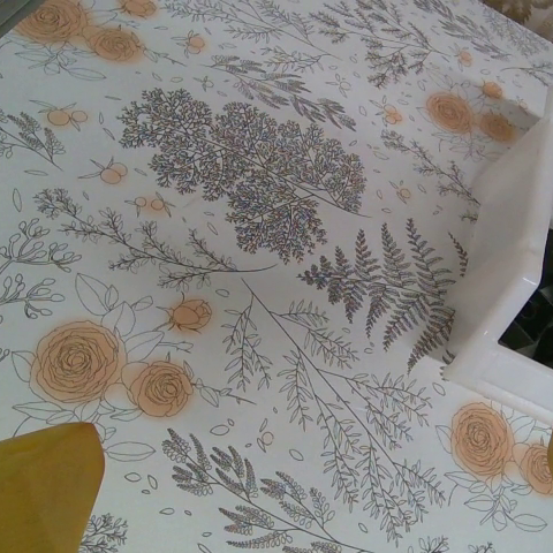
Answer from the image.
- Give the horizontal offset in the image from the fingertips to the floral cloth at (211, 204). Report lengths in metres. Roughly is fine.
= 0.06 left
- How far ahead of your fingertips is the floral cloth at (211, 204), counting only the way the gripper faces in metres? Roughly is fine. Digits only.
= 0.18
